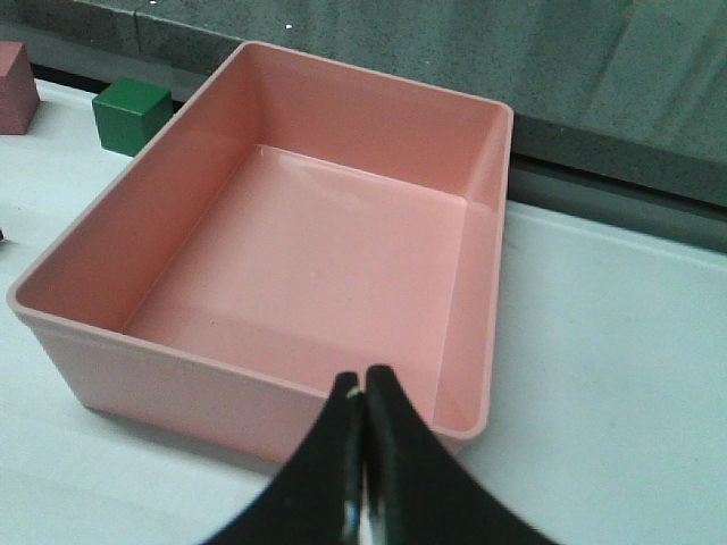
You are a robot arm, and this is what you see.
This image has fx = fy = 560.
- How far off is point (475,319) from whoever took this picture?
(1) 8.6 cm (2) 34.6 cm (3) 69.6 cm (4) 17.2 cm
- (2) 34.6 cm
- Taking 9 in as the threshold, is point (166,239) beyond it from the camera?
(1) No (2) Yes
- (2) Yes
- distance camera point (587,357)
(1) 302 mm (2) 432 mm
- (2) 432 mm
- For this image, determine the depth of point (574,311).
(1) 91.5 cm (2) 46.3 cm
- (2) 46.3 cm
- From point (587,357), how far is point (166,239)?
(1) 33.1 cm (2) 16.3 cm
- (1) 33.1 cm
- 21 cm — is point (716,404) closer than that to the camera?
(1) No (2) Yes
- (1) No
